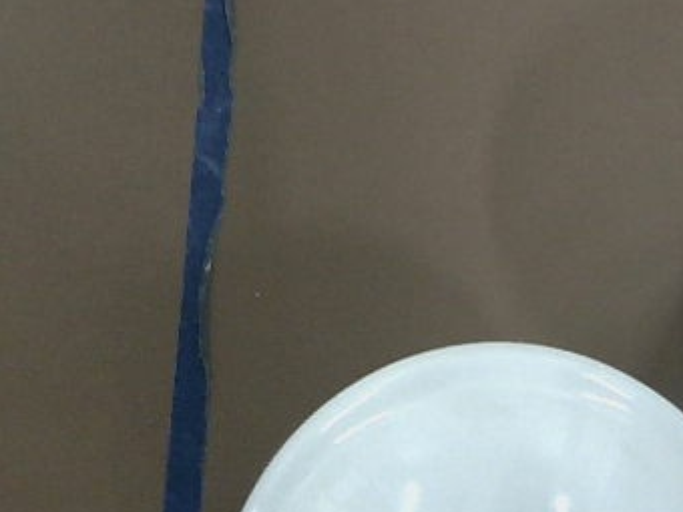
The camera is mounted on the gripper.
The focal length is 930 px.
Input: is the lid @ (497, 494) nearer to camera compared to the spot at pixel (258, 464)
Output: Yes.
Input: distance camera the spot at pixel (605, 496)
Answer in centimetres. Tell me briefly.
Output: From the viewpoint of this photo, the spot at pixel (605, 496) is 18.3 centimetres away.
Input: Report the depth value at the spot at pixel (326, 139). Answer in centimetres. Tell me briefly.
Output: The spot at pixel (326, 139) sits 25.6 centimetres from the camera.
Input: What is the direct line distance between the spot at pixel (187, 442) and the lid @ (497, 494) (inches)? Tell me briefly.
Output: The 3D distance between the spot at pixel (187, 442) and the lid @ (497, 494) comes to 3.9 inches.
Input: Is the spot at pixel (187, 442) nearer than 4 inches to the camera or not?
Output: No.
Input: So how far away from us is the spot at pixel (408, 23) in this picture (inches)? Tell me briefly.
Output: The spot at pixel (408, 23) appears at a camera distance of 10.1 inches.
